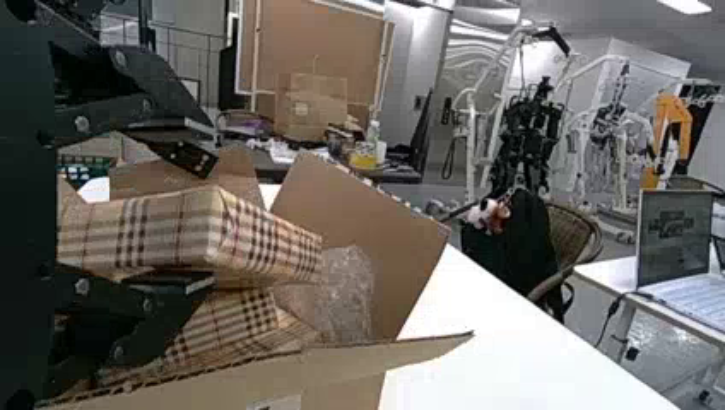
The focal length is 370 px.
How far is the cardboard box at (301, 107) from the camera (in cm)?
189.2
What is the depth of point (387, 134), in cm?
570.1
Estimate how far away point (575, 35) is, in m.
6.111
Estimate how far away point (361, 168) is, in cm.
154.6
